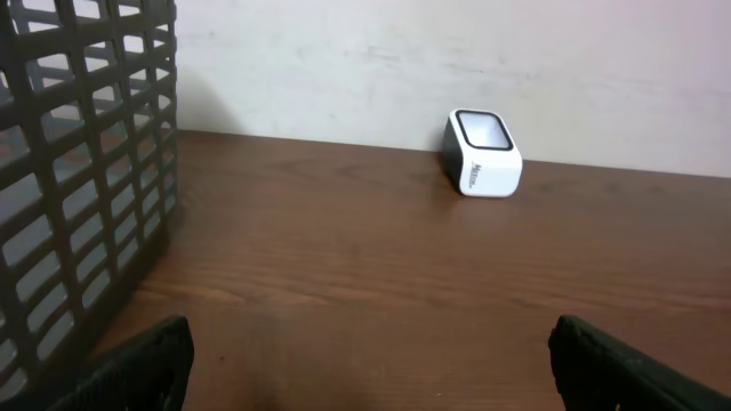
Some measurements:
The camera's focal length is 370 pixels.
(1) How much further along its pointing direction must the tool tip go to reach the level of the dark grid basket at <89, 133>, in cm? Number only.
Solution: 12.1
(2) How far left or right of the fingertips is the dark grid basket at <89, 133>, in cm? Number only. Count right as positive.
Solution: -14.7
